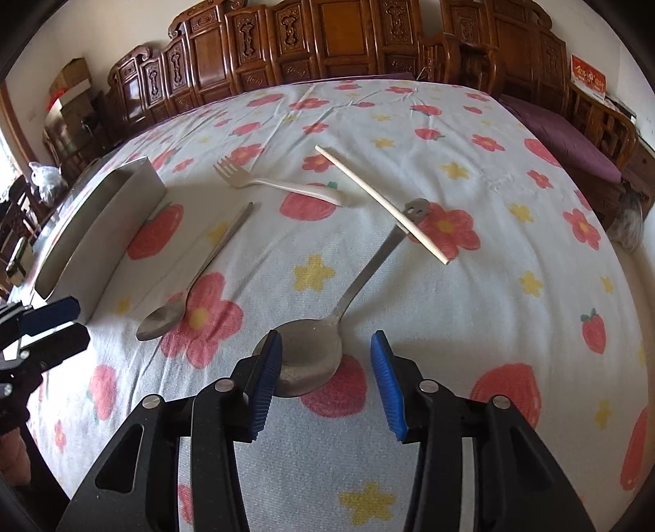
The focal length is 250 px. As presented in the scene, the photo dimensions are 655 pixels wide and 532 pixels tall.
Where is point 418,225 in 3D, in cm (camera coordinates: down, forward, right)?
(-3.6, 16.9, 6.6)

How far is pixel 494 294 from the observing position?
131mm

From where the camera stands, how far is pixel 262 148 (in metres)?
0.27

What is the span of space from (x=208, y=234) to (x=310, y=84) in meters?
0.47

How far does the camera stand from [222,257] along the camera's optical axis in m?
0.18

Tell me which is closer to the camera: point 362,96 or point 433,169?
point 433,169

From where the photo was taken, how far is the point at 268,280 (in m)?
0.16

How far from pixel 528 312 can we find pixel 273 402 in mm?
160

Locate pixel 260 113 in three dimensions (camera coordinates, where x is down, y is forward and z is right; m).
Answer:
(-0.285, 0.364, -0.114)

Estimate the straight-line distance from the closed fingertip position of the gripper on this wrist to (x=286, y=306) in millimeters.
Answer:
36

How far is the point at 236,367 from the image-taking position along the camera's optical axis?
8.9 centimetres

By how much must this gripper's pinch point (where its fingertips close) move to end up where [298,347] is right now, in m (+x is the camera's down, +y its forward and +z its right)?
(0.000, -0.004, -0.015)

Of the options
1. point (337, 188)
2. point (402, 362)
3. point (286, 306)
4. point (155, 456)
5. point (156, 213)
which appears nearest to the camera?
point (155, 456)

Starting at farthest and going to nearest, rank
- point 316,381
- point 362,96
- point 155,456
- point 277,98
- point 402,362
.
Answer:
point 277,98 > point 362,96 > point 316,381 > point 402,362 > point 155,456

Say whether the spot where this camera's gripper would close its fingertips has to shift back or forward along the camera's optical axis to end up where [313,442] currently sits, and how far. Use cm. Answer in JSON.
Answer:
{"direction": "back", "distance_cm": 2.6}

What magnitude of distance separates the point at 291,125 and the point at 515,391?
374 millimetres

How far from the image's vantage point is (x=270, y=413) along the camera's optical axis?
11.4 cm

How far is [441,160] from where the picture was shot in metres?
0.21

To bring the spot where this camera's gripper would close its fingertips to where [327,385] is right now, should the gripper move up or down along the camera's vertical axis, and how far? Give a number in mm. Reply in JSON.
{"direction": "down", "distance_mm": 19}

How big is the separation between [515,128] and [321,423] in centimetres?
45.8

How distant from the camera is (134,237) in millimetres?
221

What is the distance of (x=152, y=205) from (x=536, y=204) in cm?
41.0

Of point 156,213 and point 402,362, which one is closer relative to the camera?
point 402,362

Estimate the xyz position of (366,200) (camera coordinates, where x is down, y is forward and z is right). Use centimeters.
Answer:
(-5.9, 19.0, 3.2)

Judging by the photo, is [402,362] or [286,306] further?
[286,306]

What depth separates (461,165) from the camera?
20.6 cm

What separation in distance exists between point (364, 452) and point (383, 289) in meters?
0.09
